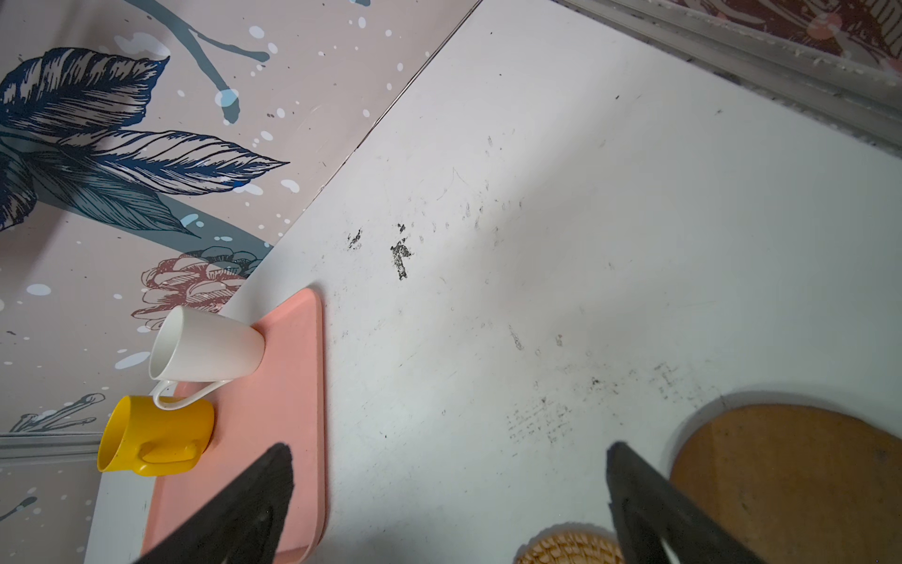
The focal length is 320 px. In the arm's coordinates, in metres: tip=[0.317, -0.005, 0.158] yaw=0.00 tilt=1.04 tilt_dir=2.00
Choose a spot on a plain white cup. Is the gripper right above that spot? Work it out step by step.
Plain white cup: pixel (208, 347)
Going straight down, the gripper lands at: (578, 444)
Error right in the image ≈ -0.386 m
Error up in the image ≈ 0.096 m
Image right, in the arm's axes = (cos(yaw), sin(yaw)) = (cos(0.00), sin(0.00)) = (1.000, 0.000)
Image up, in the arm's axes = (-sin(yaw), cos(yaw)) = (0.000, 1.000)
Move = error right * image right + error up * image up = -0.386 * (1.000, 0.000) + 0.096 * (0.000, 1.000) = (-0.386, 0.096) m
Goal = tip + move = (0.317, -0.005) + (-0.386, 0.096) = (-0.069, 0.091) m
Distance to move = sqrt((-0.386)^2 + 0.096^2) = 0.398 m
Lined up (within 0.02 m)? 0.398 >= 0.02, so no
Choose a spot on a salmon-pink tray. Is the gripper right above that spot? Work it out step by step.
Salmon-pink tray: pixel (268, 406)
Going straight down, the gripper lands at: (578, 444)
Error right in the image ≈ -0.367 m
Error up in the image ≈ 0.038 m
Image right, in the arm's axes = (cos(yaw), sin(yaw)) = (cos(0.00), sin(0.00)) = (1.000, 0.000)
Image up, in the arm's axes = (-sin(yaw), cos(yaw)) = (0.000, 1.000)
Move = error right * image right + error up * image up = -0.367 * (1.000, 0.000) + 0.038 * (0.000, 1.000) = (-0.367, 0.038) m
Goal = tip + move = (0.317, -0.005) + (-0.367, 0.038) = (-0.050, 0.033) m
Distance to move = sqrt((-0.367)^2 + 0.038^2) = 0.369 m
Lined up (within 0.02 m)? 0.369 >= 0.02, so no
